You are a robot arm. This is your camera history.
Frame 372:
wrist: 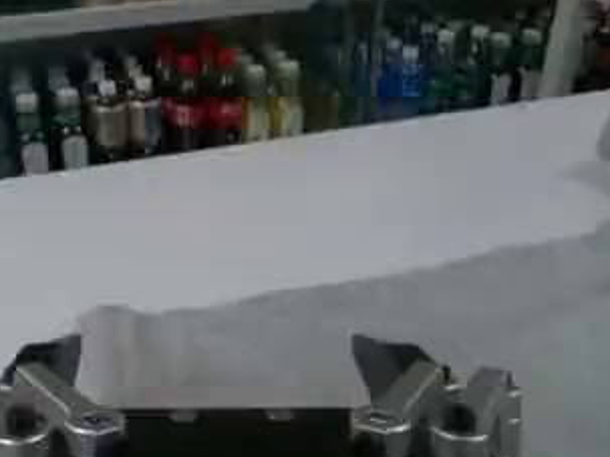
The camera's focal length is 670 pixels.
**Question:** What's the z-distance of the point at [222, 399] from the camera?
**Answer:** 27.2 centimeters.

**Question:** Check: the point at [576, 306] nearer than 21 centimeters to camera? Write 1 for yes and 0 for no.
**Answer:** 0

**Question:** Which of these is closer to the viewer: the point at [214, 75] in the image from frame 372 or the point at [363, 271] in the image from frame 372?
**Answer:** The point at [363, 271] in the image from frame 372.

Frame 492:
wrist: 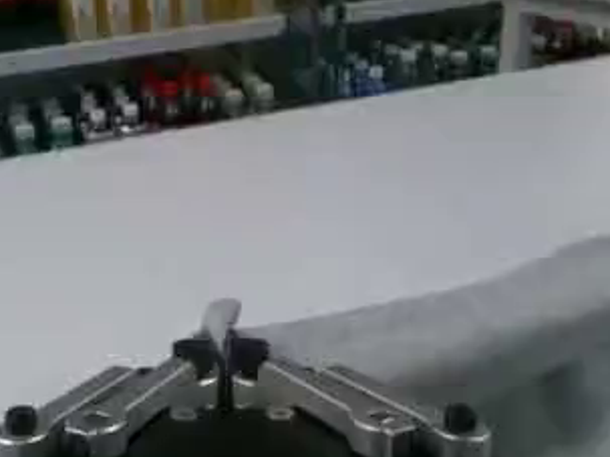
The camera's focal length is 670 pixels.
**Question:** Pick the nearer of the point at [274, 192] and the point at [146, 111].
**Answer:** The point at [274, 192].

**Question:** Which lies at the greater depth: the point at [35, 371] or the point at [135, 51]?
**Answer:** The point at [135, 51].

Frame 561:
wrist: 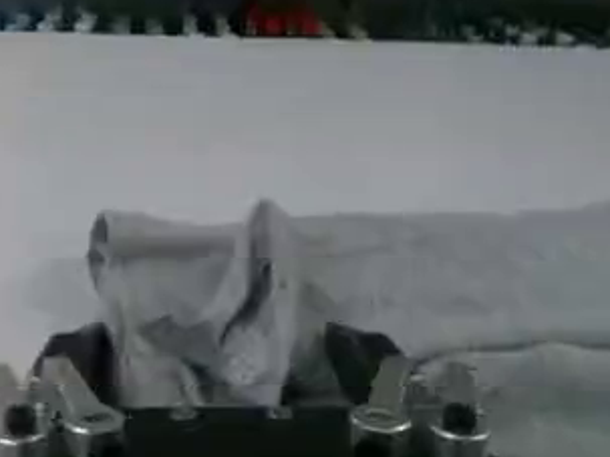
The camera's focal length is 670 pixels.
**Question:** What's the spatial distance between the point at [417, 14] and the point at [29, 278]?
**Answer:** 120.3 centimeters.

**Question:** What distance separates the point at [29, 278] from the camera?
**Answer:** 24.8 centimeters.

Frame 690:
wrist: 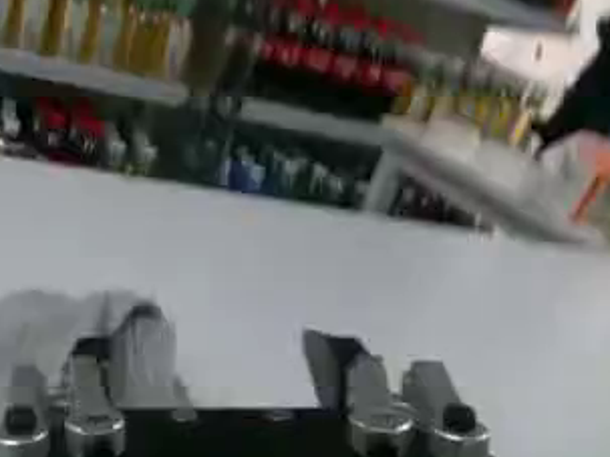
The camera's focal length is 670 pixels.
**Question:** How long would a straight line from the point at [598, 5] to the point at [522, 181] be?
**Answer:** 163.4 centimeters.

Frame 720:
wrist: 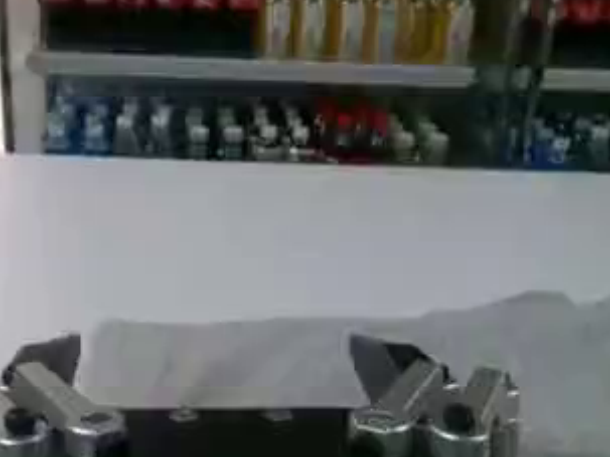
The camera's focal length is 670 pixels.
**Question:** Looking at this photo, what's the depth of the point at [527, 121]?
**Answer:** 134.2 centimeters.

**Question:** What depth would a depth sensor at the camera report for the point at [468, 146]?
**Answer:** 145.8 centimeters.

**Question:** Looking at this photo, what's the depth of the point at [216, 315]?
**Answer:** 38.3 centimeters.

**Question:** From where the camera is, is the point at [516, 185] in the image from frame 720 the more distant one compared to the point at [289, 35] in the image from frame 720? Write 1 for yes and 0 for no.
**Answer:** 0

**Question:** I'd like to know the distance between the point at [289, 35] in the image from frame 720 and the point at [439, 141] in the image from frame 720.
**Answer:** 39.3 centimeters.

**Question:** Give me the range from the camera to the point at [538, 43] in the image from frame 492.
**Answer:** 166.7 centimeters.

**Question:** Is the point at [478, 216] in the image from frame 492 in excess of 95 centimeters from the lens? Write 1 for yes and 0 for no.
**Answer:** 0

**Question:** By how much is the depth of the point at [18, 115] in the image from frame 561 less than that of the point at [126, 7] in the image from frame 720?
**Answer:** 83.6 centimeters.

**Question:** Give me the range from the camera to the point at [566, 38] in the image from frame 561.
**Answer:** 152.0 centimeters.

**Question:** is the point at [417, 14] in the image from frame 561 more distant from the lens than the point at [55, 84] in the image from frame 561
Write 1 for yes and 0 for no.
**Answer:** 1

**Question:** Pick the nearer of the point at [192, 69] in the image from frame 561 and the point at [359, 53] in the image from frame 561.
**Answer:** The point at [192, 69] in the image from frame 561.

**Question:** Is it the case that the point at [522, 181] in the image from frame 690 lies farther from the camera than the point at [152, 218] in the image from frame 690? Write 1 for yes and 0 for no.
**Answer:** 1

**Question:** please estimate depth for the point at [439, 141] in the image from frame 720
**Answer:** 145.4 centimeters.

